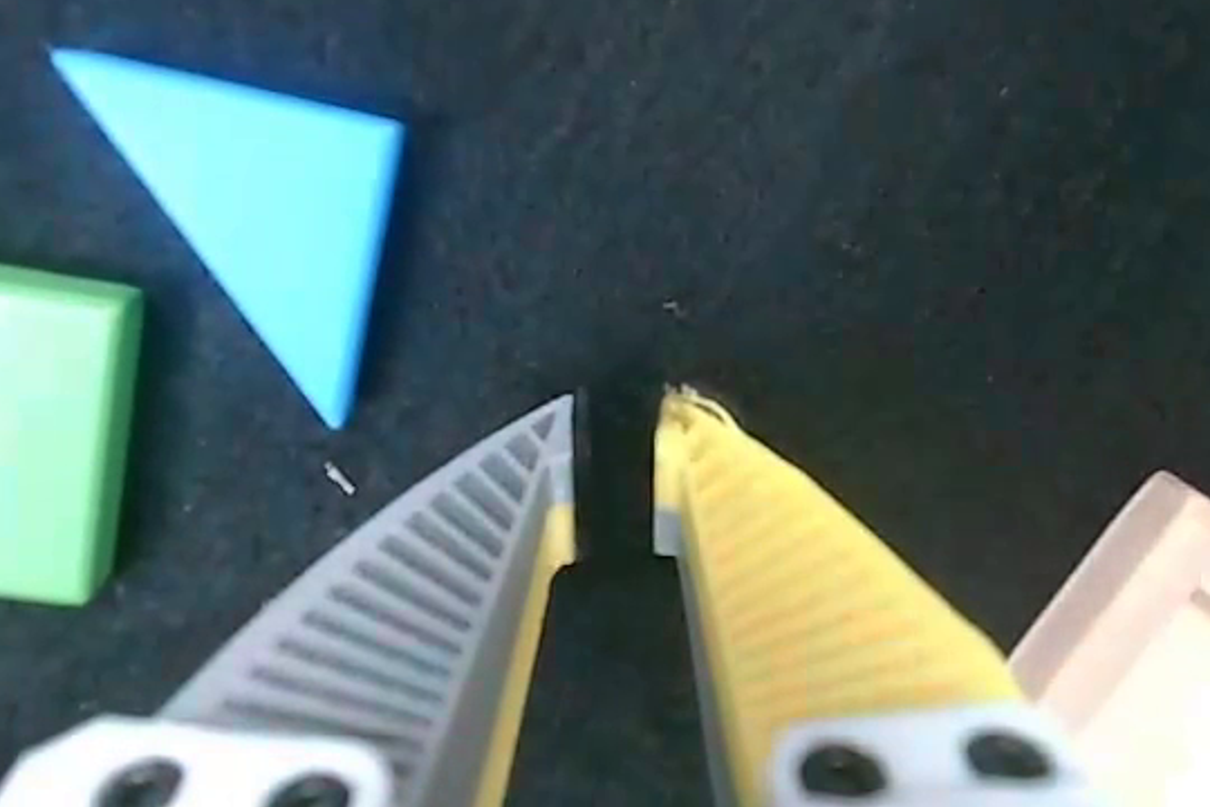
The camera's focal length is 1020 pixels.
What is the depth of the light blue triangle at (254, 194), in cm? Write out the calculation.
Physical size ≈ 2.3 cm
Edges: (189, 244), (362, 112)
Apparent size = sqrt((362 - 189)^2 + (244 - 112)^2) = 218 px
Depth = focal length * physical size / apparent size = 1020 * 2.3 / 218 = 10.8 cm
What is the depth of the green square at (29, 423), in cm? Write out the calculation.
Physical size ≈ 3.6 cm
Edges: (10, 600), (47, 272)
Apparent size = sqrt((47 - 10)^2 + (600 - 272)^2) = 330 px
Depth = focal length * physical size / apparent size = 1020 * 3.6 / 330 = 11.1 cm
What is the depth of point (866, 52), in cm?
12.0
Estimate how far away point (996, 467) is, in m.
0.133
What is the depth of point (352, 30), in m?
0.112
